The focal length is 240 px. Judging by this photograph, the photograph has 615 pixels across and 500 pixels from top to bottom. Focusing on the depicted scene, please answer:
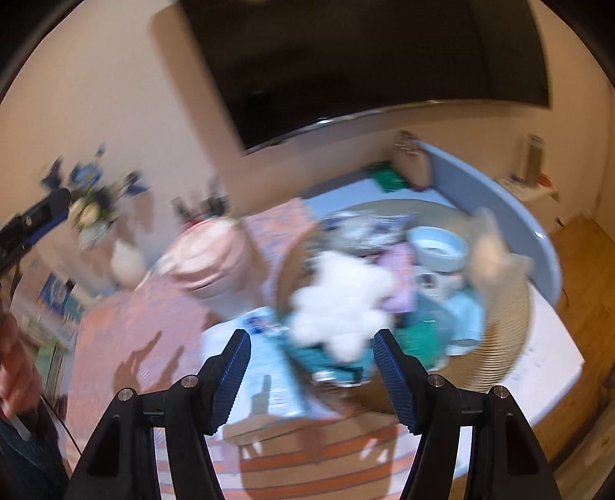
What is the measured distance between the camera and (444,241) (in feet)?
0.847

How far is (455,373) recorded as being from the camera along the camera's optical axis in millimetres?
195

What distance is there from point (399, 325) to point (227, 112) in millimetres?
398

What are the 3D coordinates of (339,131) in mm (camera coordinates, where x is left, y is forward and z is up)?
(-67, 462, 312)

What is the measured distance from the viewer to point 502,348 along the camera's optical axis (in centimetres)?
18.8

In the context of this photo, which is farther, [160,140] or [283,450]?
[160,140]

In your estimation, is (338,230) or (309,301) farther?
(338,230)

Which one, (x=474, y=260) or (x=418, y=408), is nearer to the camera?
(x=418, y=408)

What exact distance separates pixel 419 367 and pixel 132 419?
0.103 metres

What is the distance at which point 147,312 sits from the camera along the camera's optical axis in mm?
412

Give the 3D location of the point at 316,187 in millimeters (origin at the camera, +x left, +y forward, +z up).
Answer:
(-17, 541, 201)

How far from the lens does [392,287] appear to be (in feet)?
0.675

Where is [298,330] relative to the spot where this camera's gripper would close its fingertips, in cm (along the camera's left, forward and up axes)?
(1.0, 5.9, -1.1)

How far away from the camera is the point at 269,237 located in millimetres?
435

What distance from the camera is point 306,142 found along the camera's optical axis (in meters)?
0.467

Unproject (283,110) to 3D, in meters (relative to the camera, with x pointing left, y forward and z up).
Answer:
(0.044, 0.325, 0.267)

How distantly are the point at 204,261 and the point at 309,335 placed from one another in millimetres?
116

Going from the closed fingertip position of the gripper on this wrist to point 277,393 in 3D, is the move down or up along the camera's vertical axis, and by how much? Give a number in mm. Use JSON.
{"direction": "down", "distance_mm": 71}

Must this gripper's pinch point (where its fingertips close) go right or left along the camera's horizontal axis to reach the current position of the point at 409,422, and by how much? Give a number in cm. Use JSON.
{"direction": "right", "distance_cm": 3.2}

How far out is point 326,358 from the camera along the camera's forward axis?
18.5cm

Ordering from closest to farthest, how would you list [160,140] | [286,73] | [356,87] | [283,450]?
[283,450]
[286,73]
[356,87]
[160,140]

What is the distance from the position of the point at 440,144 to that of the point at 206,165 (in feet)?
1.993

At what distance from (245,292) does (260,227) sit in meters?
0.241

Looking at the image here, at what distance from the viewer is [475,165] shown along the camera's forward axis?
0.577 m

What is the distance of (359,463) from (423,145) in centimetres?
51.3

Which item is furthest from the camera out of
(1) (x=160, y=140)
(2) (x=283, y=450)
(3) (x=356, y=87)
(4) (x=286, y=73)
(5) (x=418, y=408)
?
(1) (x=160, y=140)

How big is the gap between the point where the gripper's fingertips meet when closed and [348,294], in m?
0.075
